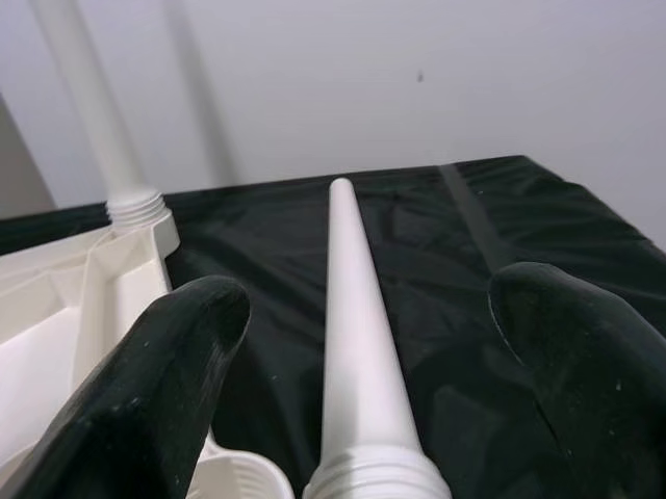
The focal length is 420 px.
Query: Depth to the spot at [110, 273], please. Reply in plain English.
Result: 14.7 inches.
Query: Tell me the distance from the viewpoint to the spot at [270, 220]. Reply in plain English.
Result: The depth is 19.0 inches.
Query: Say which is more distant from the camera: the spot at [561, 273] or the spot at [416, 82]. Reply in plain English.
Result: The spot at [416, 82].
